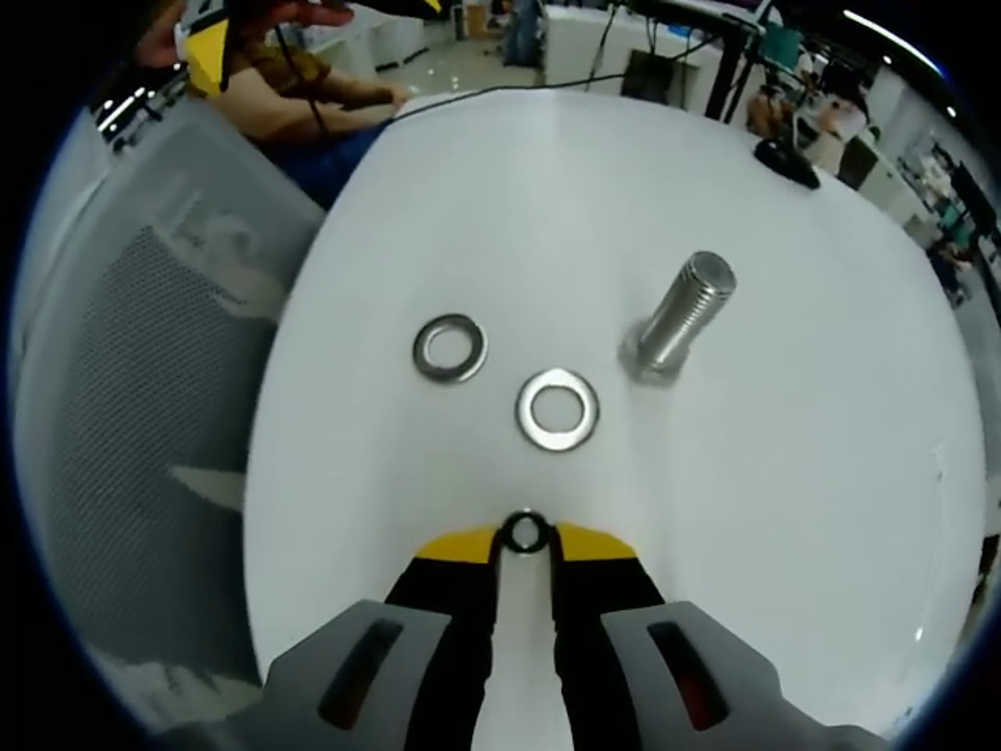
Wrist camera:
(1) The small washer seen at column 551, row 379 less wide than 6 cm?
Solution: yes
